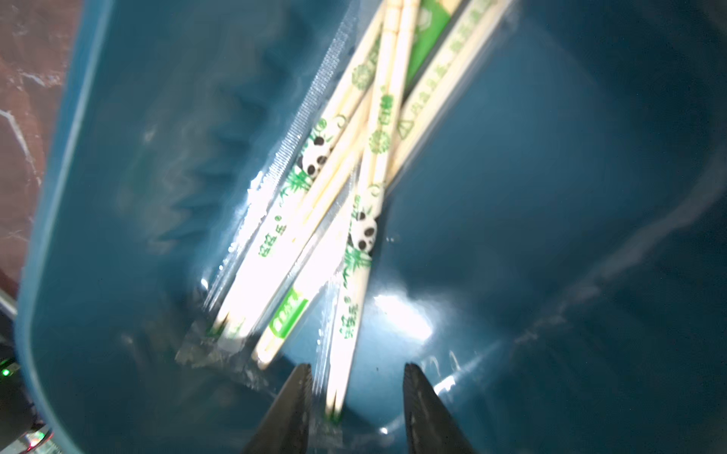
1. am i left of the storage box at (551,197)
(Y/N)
Y
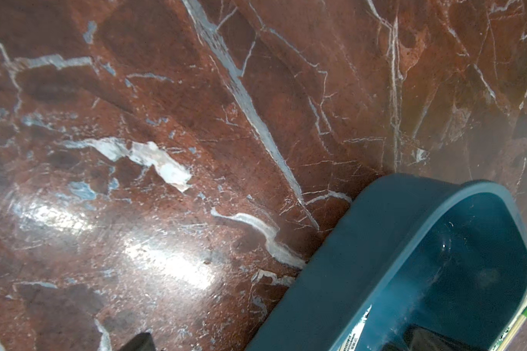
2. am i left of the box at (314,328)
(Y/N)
Y
